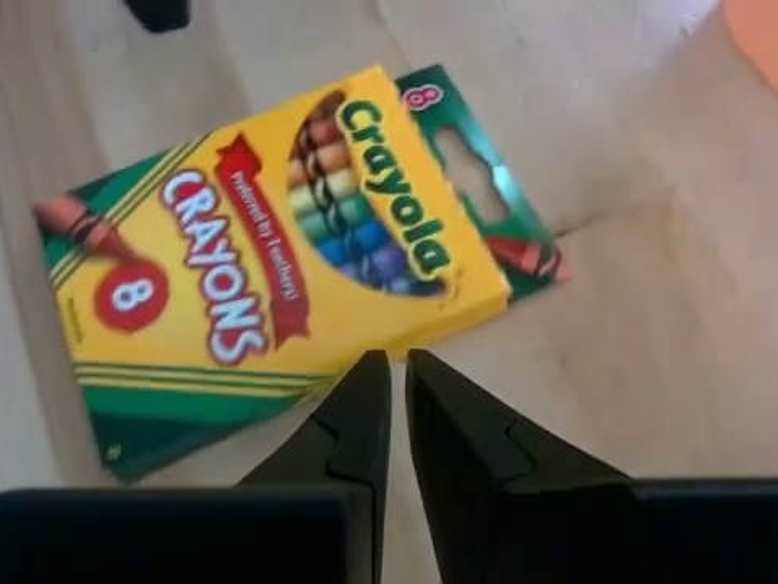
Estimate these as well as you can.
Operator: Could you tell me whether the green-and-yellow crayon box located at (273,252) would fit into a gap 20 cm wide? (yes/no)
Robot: yes
